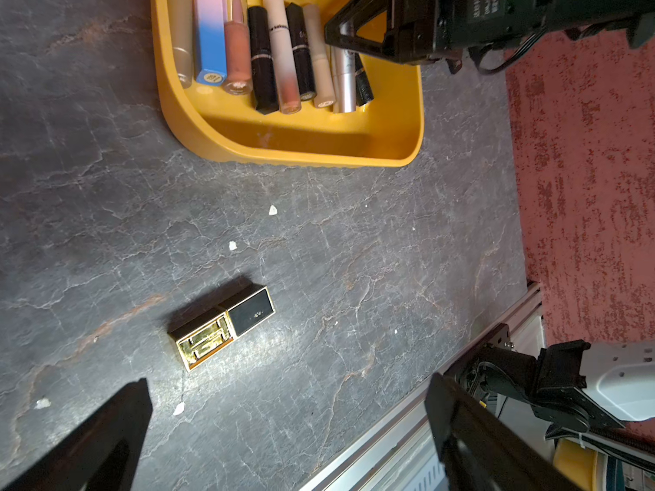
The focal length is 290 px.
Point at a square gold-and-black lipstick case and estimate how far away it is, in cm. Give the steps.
Location: (206, 334)
Endpoints: (178, 352), (270, 299)
Size in pixels = √((270 − 178)² + (352 − 299)²) = 106 px
Real size ≈ 7.3 cm
Distance from the camera = focal length × real size ÷ size in pixels = 290 × 7.3 ÷ 106 = 20.0 cm
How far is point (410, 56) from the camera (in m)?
0.213
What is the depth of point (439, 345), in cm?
41.2
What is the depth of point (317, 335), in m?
0.288
